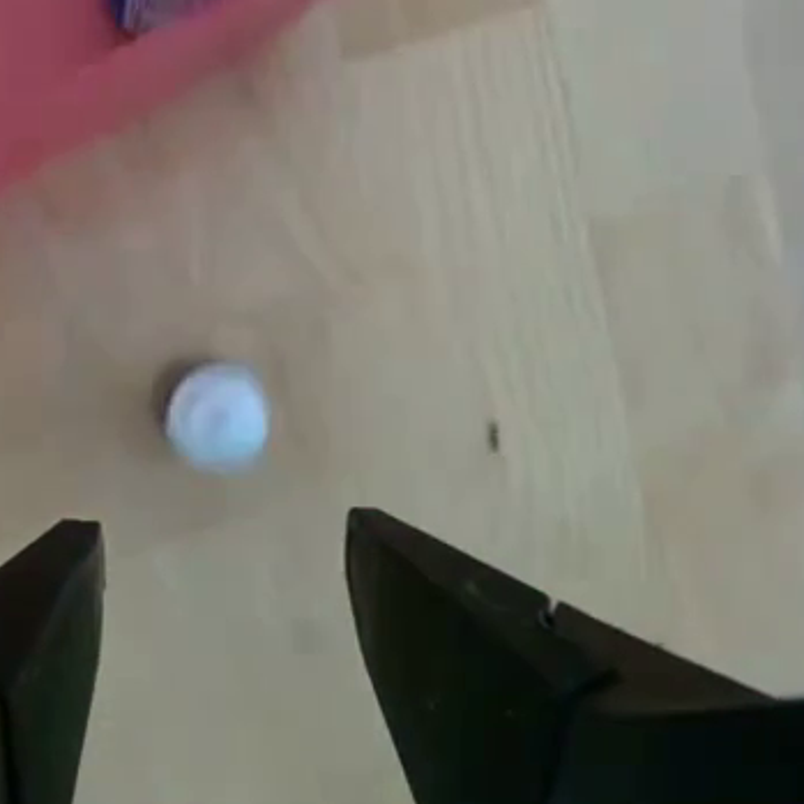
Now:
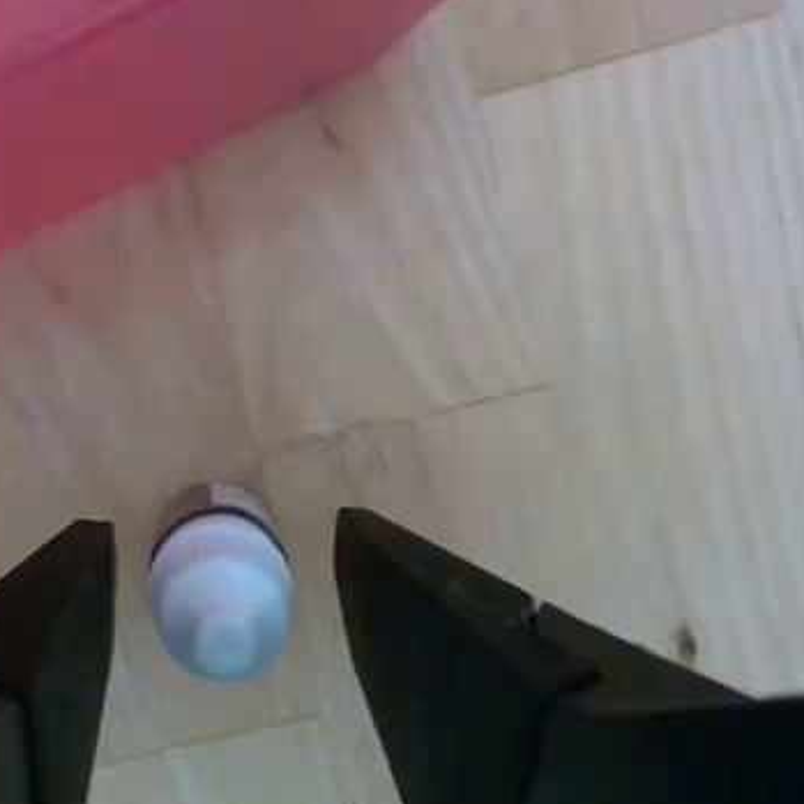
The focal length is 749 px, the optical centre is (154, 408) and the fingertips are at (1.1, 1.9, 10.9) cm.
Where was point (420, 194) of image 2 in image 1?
[311, 131]
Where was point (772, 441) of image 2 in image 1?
[542, 296]
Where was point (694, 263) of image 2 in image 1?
[490, 176]
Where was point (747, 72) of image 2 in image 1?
[520, 42]
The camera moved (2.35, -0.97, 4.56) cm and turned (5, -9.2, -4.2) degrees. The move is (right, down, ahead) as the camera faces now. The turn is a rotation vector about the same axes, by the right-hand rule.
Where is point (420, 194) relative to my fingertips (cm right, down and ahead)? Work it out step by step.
Match in image 1: (311, 131)
Lens distortion: small
Corrected for the turn = (311, 131) rotated by (-5, 9.2, 4.2) degrees = (454, 208)
Shift in x = 454 - 420 = 34 px
Pixels from centre = 454 - 154 = 300 px
Depth = (focal length · move right - pixels from centre · move ahead) / shift = (749 · 2.35 - 300 · 4.56) / 34 = (1760.15 - 1368) / 34 = 392.15 / 34 = 11.5 cm
Right of the camera = (x - centre x) · depth / focal length = (420 - 154) · 11.5 / 749 = 4.1 cm
Down from the camera = (y - centre y) · depth / focal length = (194 - 408) · 11.5 / 749 = -3.3 cm
From the fingertips = (right, down, depth) - fingertips = (4.1, -3.3, 11.5) - (1.1, 1.9, 10.9) = (3.0, -5.2, 0.6) cm
Between the fingers? no
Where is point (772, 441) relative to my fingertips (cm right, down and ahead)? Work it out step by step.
Match in image 1: (542, 296)
Lens distortion: small
Corrected for the turn = (542, 296) rotated by (-5, 9.2, 4.2) degrees = (712, 390)
Shift in x = 712 - 772 = -60 px
Pixels from centre = 712 - 154 = 558 px
Depth = (focal length · move right - pixels from centre · move ahead) / shift = (749 · 2.35 - 558 · 4.56) / (-60) = (1760.15 - 2544.48) / (-60) = -784.33 / (-60) = 13.1 cm
Right of the camera ≈ 11.0 cm
Down from the camera ≈ 0.6 cm
From the fingertips = (right, down, depth) - fingertips = (11.0, 0.6, 13.1) - (1.1, 1.9, 10.9) = (9.9, -1.3, 2.2) cm
Between the fingers? no
